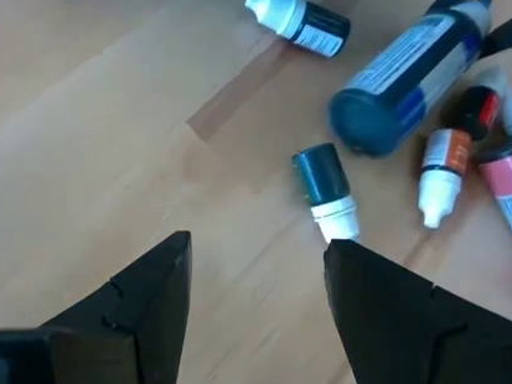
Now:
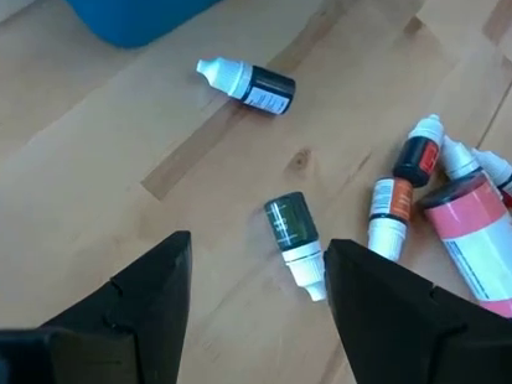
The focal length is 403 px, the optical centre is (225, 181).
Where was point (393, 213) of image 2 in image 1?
[448, 165]
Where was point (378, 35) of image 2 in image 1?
out of view
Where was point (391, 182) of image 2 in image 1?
[448, 133]
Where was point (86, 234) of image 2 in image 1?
[130, 172]
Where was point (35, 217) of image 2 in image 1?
[79, 152]
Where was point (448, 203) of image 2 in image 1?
[507, 158]
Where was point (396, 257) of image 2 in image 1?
[449, 210]
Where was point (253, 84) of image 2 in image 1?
[305, 22]
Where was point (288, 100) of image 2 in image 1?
[341, 42]
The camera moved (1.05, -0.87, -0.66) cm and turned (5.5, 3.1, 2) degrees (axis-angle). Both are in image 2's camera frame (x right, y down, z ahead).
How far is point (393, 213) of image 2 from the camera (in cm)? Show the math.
Match in image 1: (448, 165)
Lens distortion: small
Corrected for the turn = (448, 165) rotated by (-5.5, -3.1, -2) degrees = (420, 196)
Disparity in x = 420 - 393 = 27 px
Pixels from centre = 420 - 225 = 195 px
Depth = (focal length * move right - pixels from centre * move ahead) / disparity = (403 * 1.05 - 195 * (-0.66)) / 27 = (423.15 - (-128.7)) / 27 = 551.85 / 27 = 20.4 cm
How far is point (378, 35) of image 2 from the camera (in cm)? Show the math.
Match in image 1: out of view, so can't triangulate
Depth: about 25.5 cm
